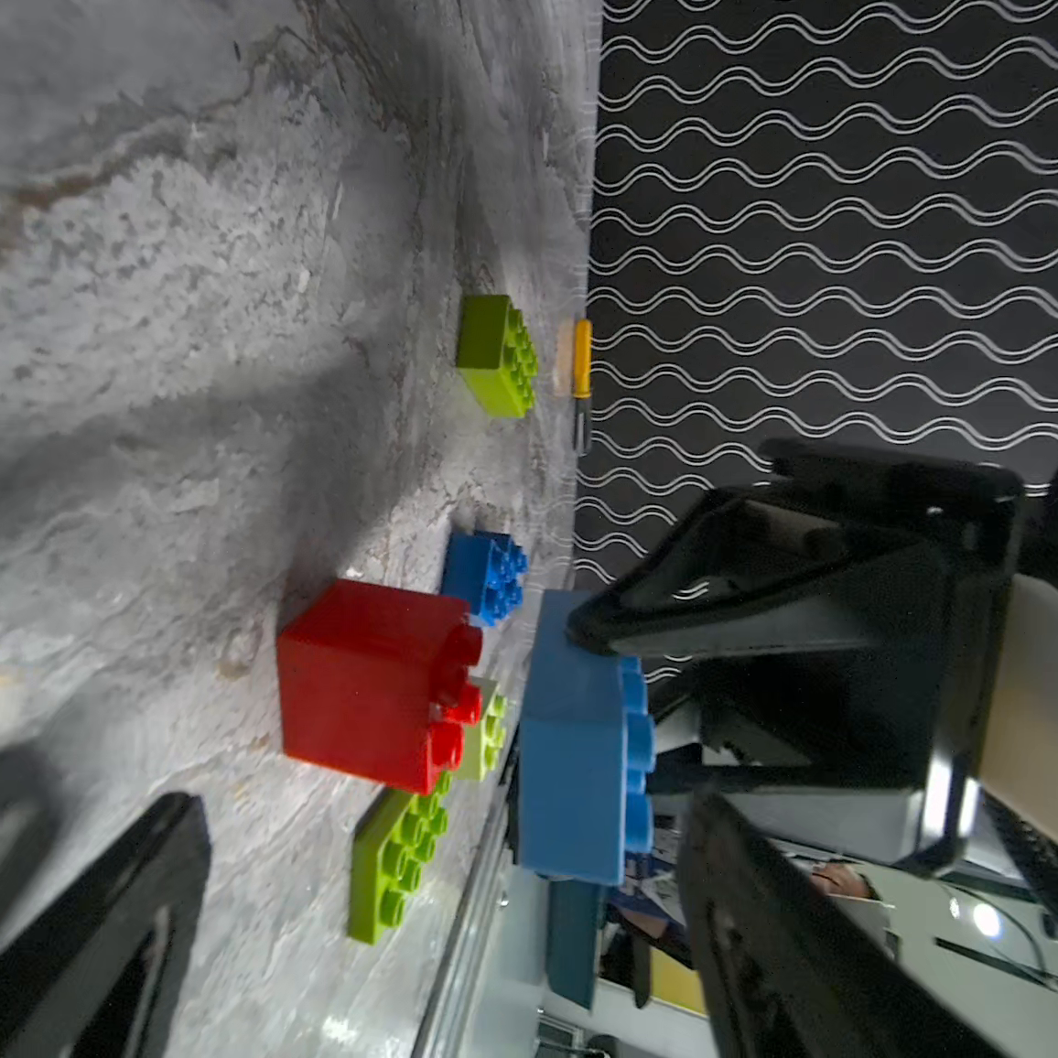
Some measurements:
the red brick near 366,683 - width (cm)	4.3
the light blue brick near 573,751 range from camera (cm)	12.8
